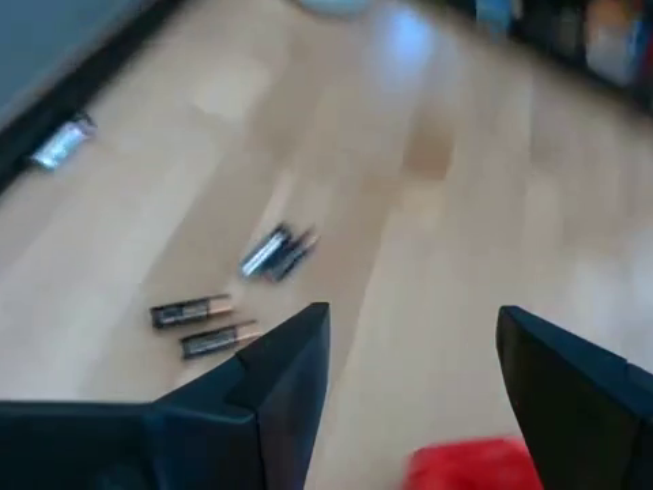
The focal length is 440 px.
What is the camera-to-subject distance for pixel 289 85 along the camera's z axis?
419mm

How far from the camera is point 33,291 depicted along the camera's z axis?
26.7 cm

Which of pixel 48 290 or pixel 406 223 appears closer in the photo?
pixel 48 290

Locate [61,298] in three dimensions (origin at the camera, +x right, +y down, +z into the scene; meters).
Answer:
(-0.154, 0.032, 0.269)

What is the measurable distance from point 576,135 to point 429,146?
0.789 feet

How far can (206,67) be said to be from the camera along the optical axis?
396 millimetres

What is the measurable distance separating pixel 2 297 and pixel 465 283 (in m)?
0.32

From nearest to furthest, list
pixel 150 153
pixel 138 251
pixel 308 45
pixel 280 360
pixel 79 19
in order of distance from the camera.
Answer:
1. pixel 280 360
2. pixel 138 251
3. pixel 150 153
4. pixel 79 19
5. pixel 308 45

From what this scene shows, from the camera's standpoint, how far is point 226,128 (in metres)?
0.37

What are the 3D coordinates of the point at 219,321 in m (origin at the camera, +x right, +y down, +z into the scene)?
(-0.068, 0.050, 0.291)

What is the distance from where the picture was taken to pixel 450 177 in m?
0.42

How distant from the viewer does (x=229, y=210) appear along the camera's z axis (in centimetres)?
33.3

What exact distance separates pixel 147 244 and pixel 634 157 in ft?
1.98

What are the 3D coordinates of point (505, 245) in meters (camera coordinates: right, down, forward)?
(0.169, 0.001, 0.403)

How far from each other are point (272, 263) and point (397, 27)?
1.192ft

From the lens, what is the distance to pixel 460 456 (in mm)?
228

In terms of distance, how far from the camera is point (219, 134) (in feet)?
1.20

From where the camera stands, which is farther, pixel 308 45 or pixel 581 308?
pixel 308 45

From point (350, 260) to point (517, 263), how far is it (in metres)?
0.17

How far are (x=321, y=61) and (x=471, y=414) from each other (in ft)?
1.17

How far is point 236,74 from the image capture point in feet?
1.32

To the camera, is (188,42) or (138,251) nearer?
(138,251)

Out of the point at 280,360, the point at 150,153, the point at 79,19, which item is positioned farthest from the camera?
the point at 79,19
